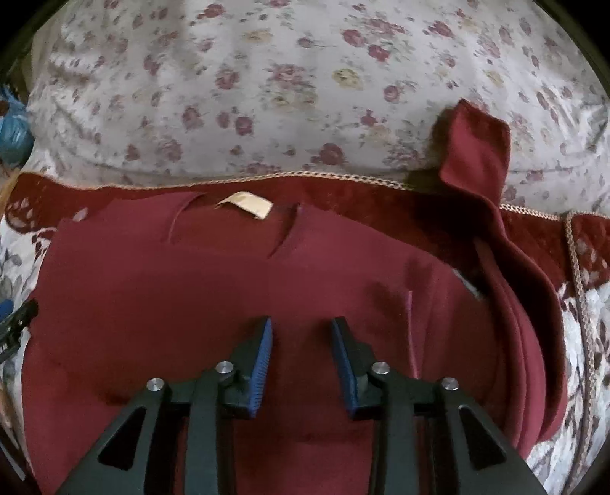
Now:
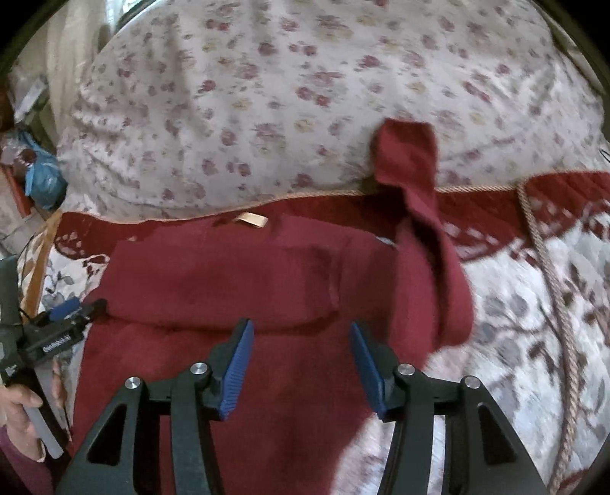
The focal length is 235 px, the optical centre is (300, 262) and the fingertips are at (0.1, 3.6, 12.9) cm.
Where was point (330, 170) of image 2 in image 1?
[373, 148]
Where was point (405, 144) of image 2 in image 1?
[479, 142]
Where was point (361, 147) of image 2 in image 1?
[422, 128]
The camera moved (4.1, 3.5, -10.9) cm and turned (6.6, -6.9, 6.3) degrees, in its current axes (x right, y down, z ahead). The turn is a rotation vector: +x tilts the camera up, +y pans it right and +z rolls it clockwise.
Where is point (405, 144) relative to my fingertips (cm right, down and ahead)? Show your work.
Match in image 1: (479, 142)
Lens distortion: too large to triangulate
Depth by eye ≈ 25.7 cm
Right of the camera ≈ 13.6 cm
Down from the camera ≈ -15.4 cm
Offset = (right, down, depth) − fingertips = (13.6, -15.4, 25.7) − (0.1, 3.6, 12.9) = (13.5, -19.0, 12.8) cm
Would the fingertips close on that exact spot? no
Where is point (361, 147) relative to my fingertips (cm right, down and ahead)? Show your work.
Match in image 1: (422, 128)
Lens distortion: too large to triangulate
Depth by eye ≈ 28.3 cm
Right of the camera ≈ 8.2 cm
Down from the camera ≈ -15.5 cm
Offset = (right, down, depth) − fingertips = (8.2, -15.5, 28.3) − (0.1, 3.6, 12.9) = (8.1, -19.1, 15.4) cm
Would the fingertips close on that exact spot? no
